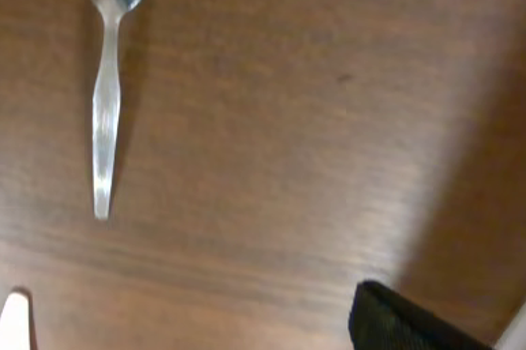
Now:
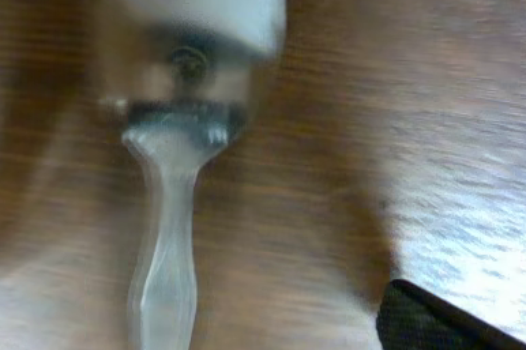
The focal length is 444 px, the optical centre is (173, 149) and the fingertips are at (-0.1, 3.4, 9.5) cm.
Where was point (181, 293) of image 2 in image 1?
[111, 91]
